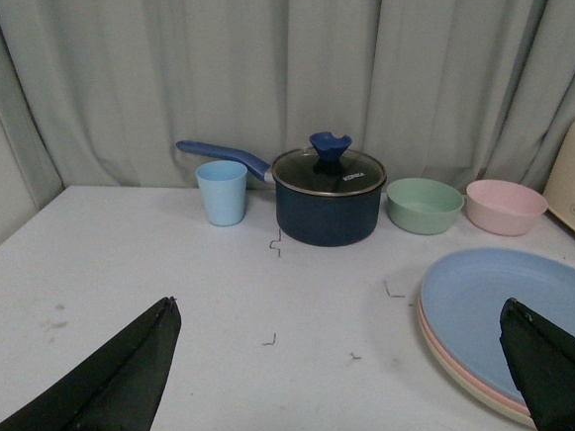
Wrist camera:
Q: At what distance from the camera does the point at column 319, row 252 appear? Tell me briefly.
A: About 568 millimetres from the camera.
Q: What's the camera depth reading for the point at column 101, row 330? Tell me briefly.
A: It's about 439 millimetres away.
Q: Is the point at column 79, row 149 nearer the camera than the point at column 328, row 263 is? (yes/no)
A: No
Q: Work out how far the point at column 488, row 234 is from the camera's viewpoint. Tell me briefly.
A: 611 millimetres or so.
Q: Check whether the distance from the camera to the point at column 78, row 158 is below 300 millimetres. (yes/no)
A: No
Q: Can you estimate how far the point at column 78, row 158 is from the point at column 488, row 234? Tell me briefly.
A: Around 693 millimetres.
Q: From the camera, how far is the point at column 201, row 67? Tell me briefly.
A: Roughly 575 millimetres from the viewpoint.
